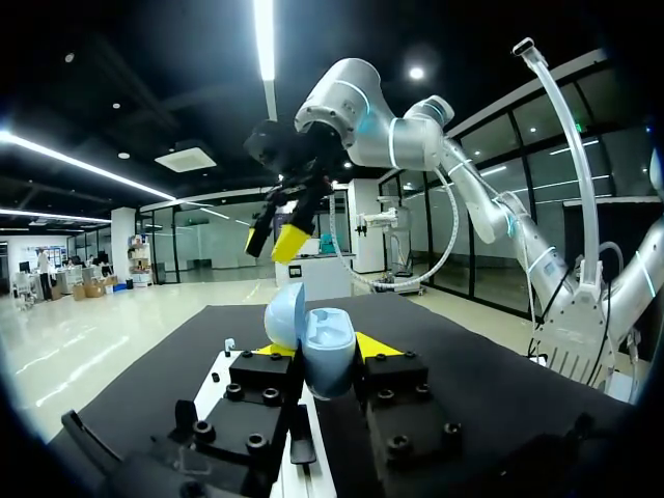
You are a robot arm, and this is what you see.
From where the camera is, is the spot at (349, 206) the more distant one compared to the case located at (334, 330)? Yep.
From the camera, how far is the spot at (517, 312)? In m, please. Roughly 1.736 meters.
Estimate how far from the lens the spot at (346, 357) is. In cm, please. Around 9.3 centimeters.
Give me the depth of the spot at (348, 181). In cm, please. The spot at (348, 181) sits about 491.2 centimeters away.
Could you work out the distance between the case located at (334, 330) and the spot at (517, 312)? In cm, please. approx 266.9 centimeters
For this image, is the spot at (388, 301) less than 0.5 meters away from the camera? Nope.
